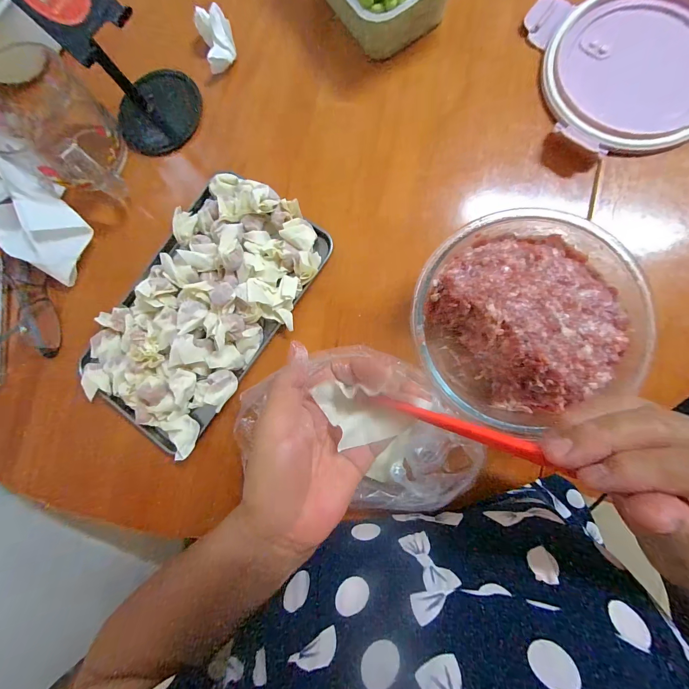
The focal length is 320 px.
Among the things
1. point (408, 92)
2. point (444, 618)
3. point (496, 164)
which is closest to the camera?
point (444, 618)

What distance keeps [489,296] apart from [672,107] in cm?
27.1

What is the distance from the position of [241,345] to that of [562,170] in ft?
1.17

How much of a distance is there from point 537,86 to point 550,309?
244mm

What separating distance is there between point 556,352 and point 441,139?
0.741 feet

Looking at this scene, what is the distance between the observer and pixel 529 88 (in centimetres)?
31.0

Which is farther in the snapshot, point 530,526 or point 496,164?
point 496,164

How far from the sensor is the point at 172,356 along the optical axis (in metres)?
0.30

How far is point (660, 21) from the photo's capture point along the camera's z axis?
0.984 feet

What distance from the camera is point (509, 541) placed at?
0.747ft

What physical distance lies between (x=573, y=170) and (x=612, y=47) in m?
0.12

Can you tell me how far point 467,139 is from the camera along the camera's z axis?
303 mm

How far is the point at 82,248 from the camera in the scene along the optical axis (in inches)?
13.58

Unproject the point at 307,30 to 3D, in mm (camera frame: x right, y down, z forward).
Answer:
(-41, -341, 348)

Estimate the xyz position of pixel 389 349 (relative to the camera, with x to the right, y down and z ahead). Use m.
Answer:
(0.043, 0.005, 0.306)

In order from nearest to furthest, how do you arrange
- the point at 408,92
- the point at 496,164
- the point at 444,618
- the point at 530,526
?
the point at 444,618, the point at 530,526, the point at 496,164, the point at 408,92

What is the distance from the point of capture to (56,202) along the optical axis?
33.0 centimetres

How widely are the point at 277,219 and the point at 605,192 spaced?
0.31 metres

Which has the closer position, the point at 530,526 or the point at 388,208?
the point at 530,526

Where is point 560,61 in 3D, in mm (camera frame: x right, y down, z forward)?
(208, -273, 309)

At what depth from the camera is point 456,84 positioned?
1.036 ft

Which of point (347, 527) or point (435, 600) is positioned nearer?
point (435, 600)

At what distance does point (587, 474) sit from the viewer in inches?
5.93
